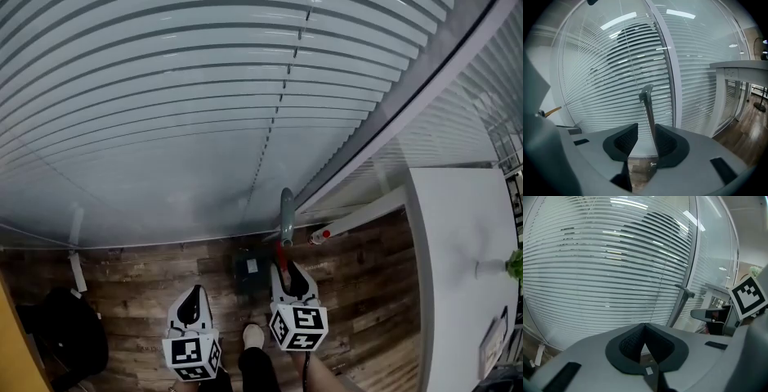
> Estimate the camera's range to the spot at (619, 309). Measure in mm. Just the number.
321
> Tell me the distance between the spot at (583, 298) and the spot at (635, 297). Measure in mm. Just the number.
241
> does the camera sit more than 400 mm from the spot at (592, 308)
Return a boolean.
false
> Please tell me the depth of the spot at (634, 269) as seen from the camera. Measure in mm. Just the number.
276
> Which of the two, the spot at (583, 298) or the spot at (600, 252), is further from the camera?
spot at (583, 298)
